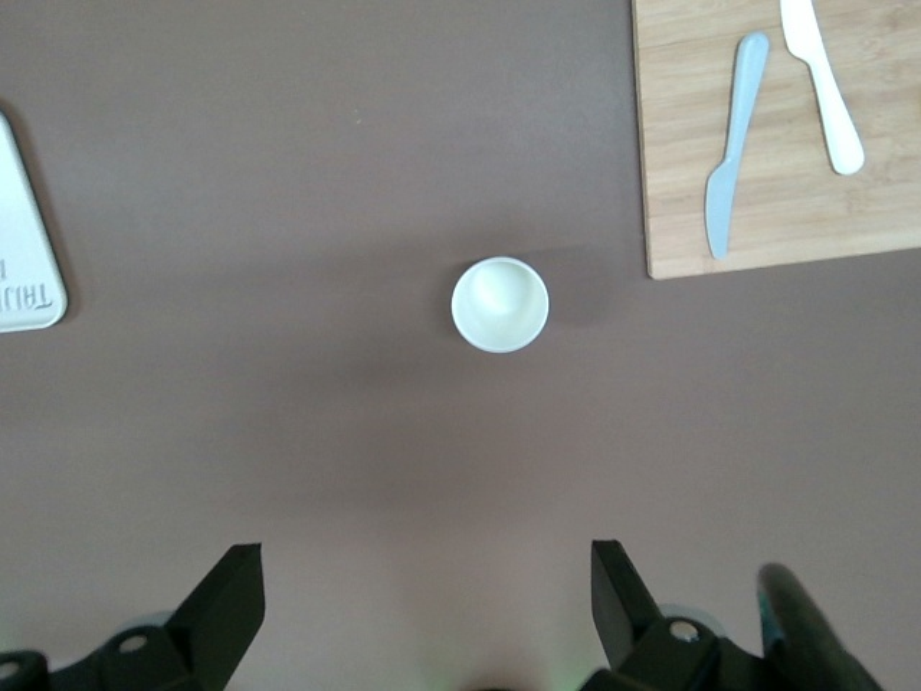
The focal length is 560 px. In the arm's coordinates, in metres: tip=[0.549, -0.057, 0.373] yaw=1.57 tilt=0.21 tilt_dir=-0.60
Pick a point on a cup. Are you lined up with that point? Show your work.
Cup: pixel (500, 301)
Where the gripper would land: (492, 308)
Offset right in the image ≈ 0.006 m
Offset up in the image ≈ 0.006 m
Image right, in the arm's axes = (cos(yaw), sin(yaw)) = (cos(1.57), sin(1.57)) = (0.001, 1.000)
Image up, in the arm's axes = (-sin(yaw), cos(yaw)) = (-1.000, 0.001)
Move = offset right × image right + offset up × image up = 0.006 × (0.001, 1.000) + 0.006 × (-1.000, 0.001) = (-0.006, 0.006) m
New position = tip + move = (0.549, -0.057) + (-0.006, 0.006) = (0.543, -0.051) m
Length of the move = √((-0.006)² + 0.006²) = 0.008 m
Lined up (within 0.02 m)? 0.008 < 0.02, so yes
